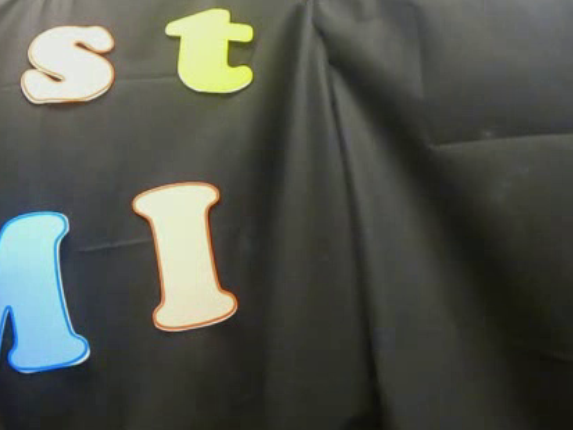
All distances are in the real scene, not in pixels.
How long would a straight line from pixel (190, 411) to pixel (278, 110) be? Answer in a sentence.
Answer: It comes to 28.6 centimetres.
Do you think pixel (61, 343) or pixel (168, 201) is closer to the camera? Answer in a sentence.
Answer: Pixel (61, 343) is nearer the lens.
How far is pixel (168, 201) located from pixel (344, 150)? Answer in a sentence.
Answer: I get 13.9 centimetres.
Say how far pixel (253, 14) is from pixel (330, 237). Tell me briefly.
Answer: Close to 26.4 centimetres.
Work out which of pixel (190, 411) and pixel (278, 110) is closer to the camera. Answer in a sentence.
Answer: That's pixel (190, 411).
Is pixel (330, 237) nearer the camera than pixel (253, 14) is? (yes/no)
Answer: Yes
